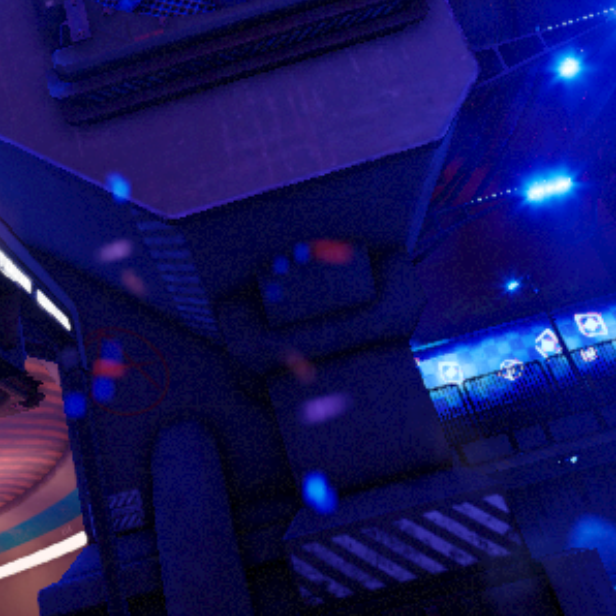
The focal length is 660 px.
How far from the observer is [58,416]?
2724 cm

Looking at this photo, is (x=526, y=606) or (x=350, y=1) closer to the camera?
(x=350, y=1)

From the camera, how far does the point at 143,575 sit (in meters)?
9.96

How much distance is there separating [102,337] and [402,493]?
6.25m

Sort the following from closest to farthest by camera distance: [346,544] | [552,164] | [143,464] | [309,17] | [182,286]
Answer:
[309,17]
[346,544]
[182,286]
[143,464]
[552,164]

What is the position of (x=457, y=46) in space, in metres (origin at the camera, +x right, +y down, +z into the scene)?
(1.65, -3.01, 8.08)

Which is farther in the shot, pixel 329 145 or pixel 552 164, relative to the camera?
pixel 552 164

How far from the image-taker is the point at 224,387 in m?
11.8

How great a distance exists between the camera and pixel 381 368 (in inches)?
384

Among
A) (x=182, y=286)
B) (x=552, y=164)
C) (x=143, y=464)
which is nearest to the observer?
(x=182, y=286)

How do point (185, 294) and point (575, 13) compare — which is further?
point (575, 13)

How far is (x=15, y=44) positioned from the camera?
323 inches

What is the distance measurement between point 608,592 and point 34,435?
27077 mm

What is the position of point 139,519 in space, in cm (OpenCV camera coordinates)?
(-292, 363, 1092)

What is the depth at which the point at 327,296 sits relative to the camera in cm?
968

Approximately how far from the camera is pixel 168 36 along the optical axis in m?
7.01

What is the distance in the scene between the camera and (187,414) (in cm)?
1158

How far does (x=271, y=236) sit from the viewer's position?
8.57 meters

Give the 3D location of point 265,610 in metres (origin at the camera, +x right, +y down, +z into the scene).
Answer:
(-0.71, 4.65, 10.08)

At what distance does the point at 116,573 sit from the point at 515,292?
24786 mm

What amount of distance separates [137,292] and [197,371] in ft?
5.89

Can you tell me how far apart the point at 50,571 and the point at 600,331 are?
35.7m

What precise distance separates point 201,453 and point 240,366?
1.92 m
